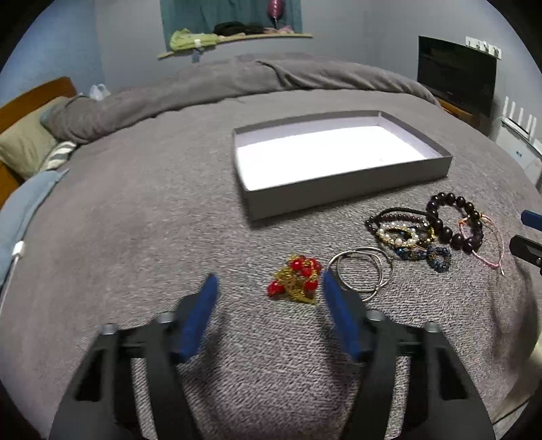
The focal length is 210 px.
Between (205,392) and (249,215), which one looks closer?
(205,392)

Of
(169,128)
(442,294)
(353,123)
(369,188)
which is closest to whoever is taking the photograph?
(442,294)

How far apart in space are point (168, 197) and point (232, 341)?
206mm

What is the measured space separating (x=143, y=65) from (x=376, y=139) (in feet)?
7.646

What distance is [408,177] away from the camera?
0.205 metres

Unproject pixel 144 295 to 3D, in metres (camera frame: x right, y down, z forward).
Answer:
(-0.111, 0.063, 0.150)

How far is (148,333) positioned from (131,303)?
0.117 metres

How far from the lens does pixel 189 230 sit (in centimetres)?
20.8

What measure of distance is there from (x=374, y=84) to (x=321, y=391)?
3.019 ft

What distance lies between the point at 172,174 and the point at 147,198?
0.058 meters

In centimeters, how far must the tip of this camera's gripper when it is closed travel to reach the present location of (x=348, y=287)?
6.0

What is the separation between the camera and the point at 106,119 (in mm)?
577

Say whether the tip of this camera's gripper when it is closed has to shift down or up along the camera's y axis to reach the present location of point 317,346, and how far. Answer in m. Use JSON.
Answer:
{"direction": "down", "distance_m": 0.042}

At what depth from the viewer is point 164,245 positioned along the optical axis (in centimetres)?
19.6

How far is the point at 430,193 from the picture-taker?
0.664ft

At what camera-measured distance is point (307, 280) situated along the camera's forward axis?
0.134m

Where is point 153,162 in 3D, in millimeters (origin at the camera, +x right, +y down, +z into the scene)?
(-220, -116, 337)

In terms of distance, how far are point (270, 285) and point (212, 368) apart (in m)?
0.071

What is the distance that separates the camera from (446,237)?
15.1 cm

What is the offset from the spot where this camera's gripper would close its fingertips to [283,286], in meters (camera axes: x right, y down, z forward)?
(0.009, 0.009, 0.010)

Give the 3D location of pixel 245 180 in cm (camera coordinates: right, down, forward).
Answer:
(-3.2, -5.4, 25.5)

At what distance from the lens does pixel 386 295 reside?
0.131m

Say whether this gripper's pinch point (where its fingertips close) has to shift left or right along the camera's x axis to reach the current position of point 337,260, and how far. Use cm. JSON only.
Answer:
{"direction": "right", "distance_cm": 5.4}

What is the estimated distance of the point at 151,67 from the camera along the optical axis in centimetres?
140.4

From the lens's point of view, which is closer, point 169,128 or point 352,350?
point 352,350

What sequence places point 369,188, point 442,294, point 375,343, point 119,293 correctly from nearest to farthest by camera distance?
point 375,343 → point 442,294 → point 119,293 → point 369,188

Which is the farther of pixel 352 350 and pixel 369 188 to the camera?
pixel 369 188
